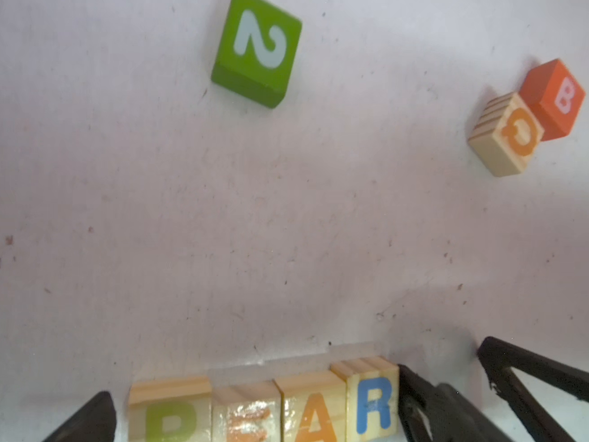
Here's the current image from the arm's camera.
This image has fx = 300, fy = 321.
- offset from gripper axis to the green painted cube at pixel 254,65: 0.2cm left, then 9.2cm up
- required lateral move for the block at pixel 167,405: Left
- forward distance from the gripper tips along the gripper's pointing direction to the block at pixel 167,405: 1.0cm
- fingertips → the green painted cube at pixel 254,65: 11.4cm
